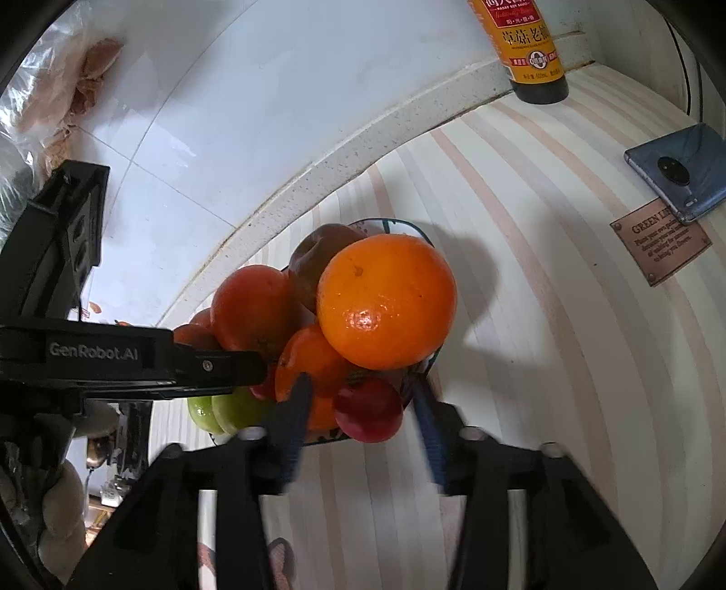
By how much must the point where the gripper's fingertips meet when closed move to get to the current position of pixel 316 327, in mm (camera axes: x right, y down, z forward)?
(-25, -26, 19)

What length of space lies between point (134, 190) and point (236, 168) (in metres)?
0.15

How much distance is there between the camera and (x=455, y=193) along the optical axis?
198 mm

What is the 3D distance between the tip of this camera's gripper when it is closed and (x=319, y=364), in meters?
0.02

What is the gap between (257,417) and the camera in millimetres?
177

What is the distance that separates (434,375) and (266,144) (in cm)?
28.3

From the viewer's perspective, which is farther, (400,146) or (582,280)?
(400,146)

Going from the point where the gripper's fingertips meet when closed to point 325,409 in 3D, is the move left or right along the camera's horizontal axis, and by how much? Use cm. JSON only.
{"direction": "left", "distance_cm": 1.8}

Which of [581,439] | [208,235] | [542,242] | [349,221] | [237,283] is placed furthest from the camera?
[208,235]

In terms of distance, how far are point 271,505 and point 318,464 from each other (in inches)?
2.80

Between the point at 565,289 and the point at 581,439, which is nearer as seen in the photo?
the point at 581,439

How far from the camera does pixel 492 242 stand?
164 millimetres

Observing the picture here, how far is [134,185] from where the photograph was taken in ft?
0.81

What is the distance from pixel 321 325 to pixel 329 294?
0.02 meters

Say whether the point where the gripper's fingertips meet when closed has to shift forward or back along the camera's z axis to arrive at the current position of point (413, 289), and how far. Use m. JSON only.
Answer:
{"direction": "back", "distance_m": 0.029}

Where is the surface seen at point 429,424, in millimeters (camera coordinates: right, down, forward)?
(22, 37, 83)

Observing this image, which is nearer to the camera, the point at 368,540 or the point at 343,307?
the point at 343,307

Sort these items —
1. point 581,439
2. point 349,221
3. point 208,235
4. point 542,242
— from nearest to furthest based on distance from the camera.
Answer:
point 581,439 < point 542,242 < point 349,221 < point 208,235

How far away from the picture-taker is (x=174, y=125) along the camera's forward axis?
8.07 inches

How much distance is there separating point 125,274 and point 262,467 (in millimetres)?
504

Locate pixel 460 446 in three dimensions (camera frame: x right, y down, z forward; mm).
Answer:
(28, 39, 69)

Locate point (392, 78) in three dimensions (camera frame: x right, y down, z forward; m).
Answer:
(0.032, -0.233, 0.211)

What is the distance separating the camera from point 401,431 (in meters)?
0.15

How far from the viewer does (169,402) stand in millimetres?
406

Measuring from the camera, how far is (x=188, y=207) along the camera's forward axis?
0.992 ft

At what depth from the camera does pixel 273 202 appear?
1.028 feet

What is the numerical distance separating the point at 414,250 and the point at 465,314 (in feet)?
0.23
